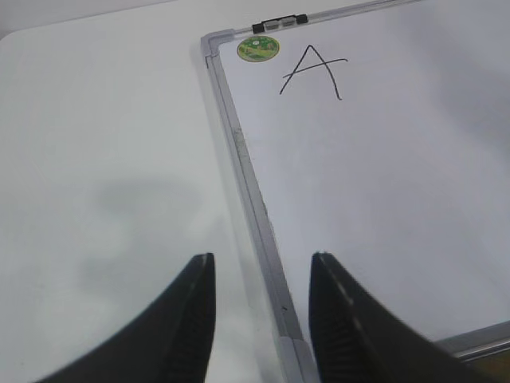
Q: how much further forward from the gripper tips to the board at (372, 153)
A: 28.8 centimetres.
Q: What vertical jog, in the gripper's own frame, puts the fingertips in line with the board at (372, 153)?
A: 4.5 centimetres down.
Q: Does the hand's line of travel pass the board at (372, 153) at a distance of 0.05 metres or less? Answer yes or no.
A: No.
